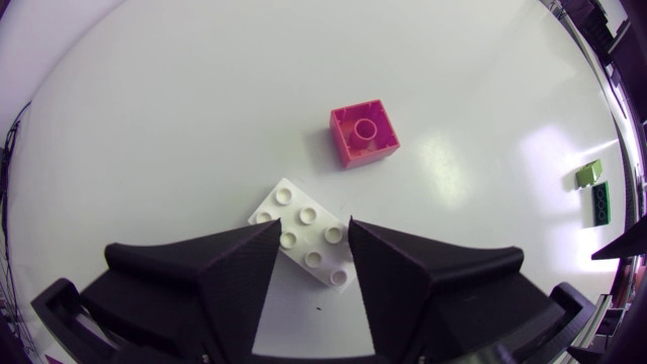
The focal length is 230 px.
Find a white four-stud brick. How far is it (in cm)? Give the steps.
Location: (305, 231)
Opposite edges: (292, 259), (329, 212)
Apparent size = sqrt((329 - 292)**2 + (259 - 212)**2) = 60 px
True size ~ 3.2 cm
Distance = focal length * true size / apparent size = 230 * 3.2 / 60 = 12.3 cm
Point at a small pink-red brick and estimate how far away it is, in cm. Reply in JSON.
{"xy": [363, 134], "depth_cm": 13.0}
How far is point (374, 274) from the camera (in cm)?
7.5
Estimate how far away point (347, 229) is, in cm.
11.7
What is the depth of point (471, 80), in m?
0.157
